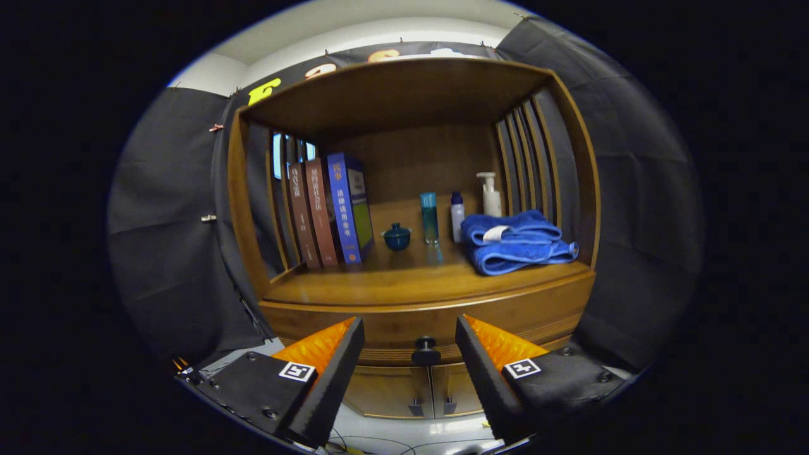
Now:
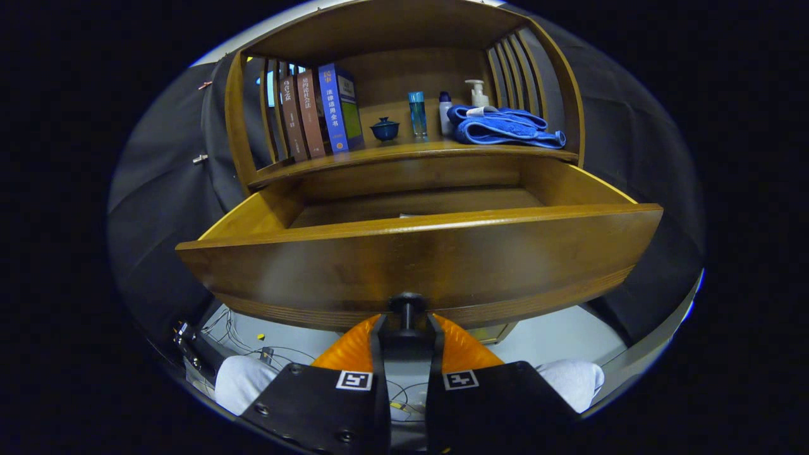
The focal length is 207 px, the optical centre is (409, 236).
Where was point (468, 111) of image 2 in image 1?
[484, 235]
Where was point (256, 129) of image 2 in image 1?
[264, 201]
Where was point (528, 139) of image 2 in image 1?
[542, 261]
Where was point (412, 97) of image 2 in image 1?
[424, 200]
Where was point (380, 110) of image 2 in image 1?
[391, 209]
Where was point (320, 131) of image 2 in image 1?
[332, 238]
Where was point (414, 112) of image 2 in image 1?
[426, 217]
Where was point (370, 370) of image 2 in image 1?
on the gripper
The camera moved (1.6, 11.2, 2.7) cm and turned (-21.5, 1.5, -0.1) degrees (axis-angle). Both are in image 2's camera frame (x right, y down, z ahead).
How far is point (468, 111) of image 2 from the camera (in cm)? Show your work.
Same point in image 1: (484, 235)
Lens distortion: too large to triangulate
Estimated depth ~ 26.2 cm
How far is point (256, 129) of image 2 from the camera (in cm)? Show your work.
Same point in image 1: (264, 201)
Lens distortion: too large to triangulate
Estimated depth ~ 68.8 cm
